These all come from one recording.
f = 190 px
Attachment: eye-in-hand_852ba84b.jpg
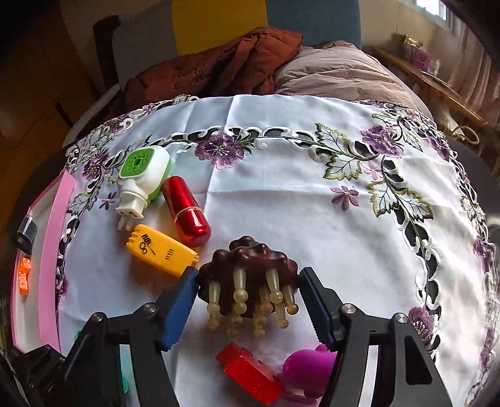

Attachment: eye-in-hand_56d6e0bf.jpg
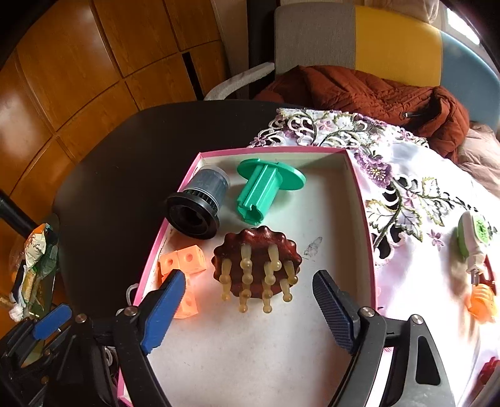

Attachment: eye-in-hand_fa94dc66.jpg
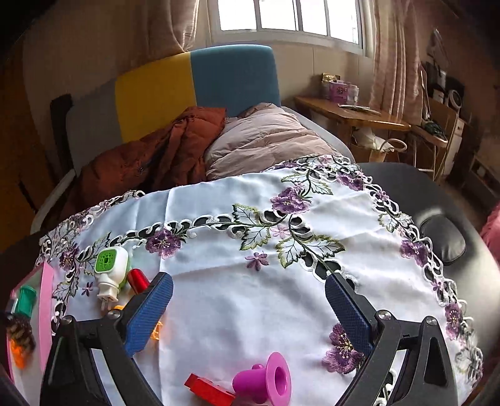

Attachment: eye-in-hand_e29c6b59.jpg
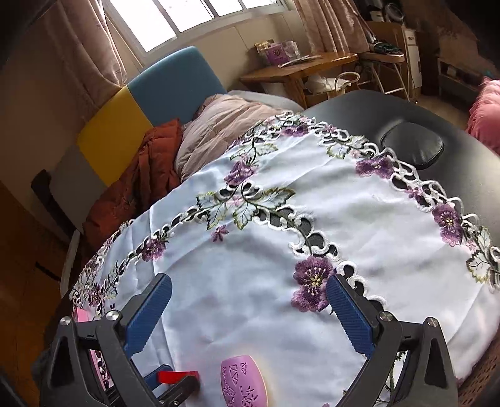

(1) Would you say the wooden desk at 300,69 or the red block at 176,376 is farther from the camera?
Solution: The wooden desk
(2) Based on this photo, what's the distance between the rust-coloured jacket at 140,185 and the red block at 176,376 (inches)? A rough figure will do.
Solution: 23 in
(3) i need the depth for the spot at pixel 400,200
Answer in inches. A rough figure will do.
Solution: 7 in
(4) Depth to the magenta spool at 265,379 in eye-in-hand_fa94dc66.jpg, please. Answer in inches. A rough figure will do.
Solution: 4 in
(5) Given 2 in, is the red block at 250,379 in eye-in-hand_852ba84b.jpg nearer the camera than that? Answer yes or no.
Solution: No
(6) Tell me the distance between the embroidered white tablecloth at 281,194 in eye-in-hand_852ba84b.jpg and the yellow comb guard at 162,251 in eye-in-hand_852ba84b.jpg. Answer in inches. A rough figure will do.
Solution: 4 in
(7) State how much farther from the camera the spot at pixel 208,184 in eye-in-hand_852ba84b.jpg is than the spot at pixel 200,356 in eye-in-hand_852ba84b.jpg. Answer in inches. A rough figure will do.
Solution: 3 in
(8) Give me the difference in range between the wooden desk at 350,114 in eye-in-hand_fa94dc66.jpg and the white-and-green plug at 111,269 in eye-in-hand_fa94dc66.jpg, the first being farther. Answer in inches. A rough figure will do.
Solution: 19 in
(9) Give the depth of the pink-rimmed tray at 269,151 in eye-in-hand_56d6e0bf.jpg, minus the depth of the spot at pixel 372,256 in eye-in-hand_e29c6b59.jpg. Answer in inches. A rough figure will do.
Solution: 2 in
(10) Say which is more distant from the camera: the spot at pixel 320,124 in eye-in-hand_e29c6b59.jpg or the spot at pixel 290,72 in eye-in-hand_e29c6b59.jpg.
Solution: The spot at pixel 290,72 in eye-in-hand_e29c6b59.jpg
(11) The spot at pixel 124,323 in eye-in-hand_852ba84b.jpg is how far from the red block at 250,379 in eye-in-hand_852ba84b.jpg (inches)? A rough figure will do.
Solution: 3 in
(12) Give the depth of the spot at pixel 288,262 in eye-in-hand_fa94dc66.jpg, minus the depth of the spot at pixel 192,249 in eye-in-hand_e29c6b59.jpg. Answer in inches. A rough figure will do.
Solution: -2 in
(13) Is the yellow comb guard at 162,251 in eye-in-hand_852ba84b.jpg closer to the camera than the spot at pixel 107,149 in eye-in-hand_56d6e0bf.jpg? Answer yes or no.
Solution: Yes
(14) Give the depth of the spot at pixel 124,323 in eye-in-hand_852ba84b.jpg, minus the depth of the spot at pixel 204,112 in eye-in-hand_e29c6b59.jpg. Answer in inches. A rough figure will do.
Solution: -21 in
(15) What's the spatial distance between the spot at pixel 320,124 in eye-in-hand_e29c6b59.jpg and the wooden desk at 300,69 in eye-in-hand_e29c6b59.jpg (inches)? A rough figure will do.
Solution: 20 in
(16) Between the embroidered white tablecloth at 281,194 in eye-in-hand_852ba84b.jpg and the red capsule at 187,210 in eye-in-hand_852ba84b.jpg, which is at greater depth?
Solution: The embroidered white tablecloth
